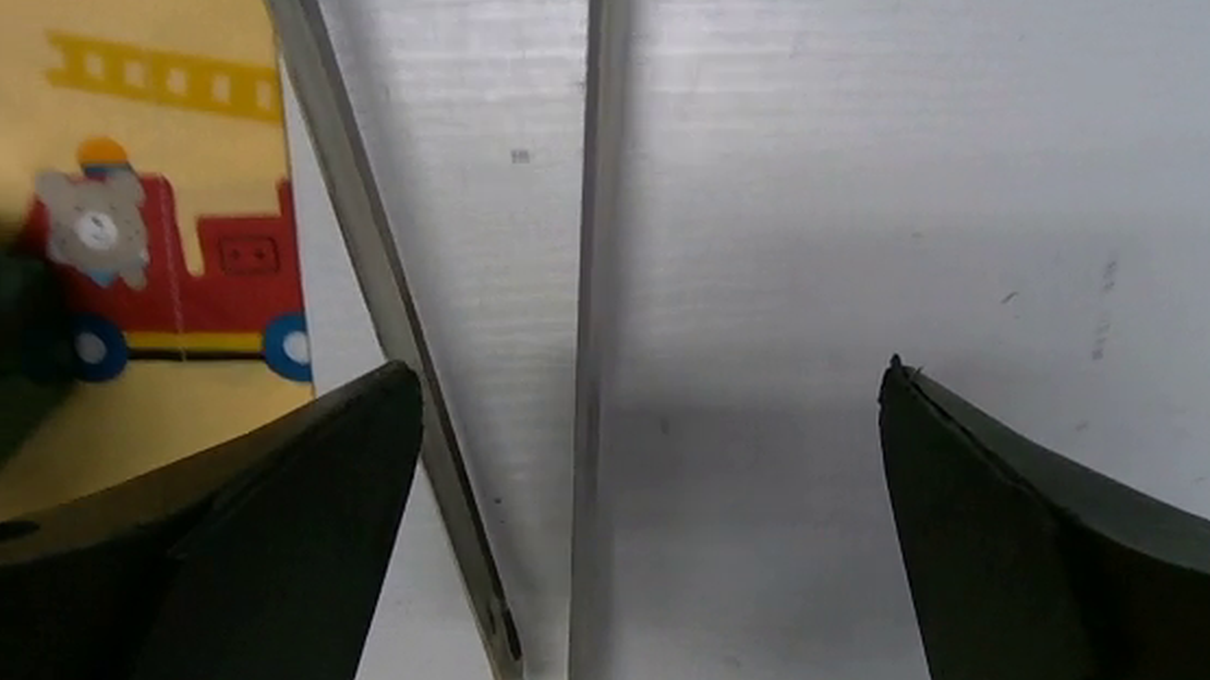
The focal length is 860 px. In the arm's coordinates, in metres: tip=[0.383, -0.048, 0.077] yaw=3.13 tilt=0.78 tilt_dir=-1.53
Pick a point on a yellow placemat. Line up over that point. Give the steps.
Yellow placemat: pixel (134, 107)
Going straight down, the gripper lands at: (672, 331)
Offset right in the picture ≈ -0.133 m
Offset up in the picture ≈ 0.054 m
Picture right, in the arm's axes = (cos(yaw), sin(yaw)) = (cos(3.13), sin(3.13)) = (-1.000, 0.012)
Picture up, in the arm's axes = (-sin(yaw), cos(yaw)) = (-0.012, -1.000)
Move = offset right * picture right + offset up * picture up = -0.133 * (-1.000, 0.012) + 0.054 * (-0.012, -1.000) = (0.132, -0.056) m
New position = tip + move = (0.383, -0.048) + (0.132, -0.056) = (0.515, -0.104) m
Distance to move = sqrt(0.132^2 + (-0.056)^2) = 0.143 m
Lined up to begin with (within 0.02 m)? 0.143 >= 0.02, so no
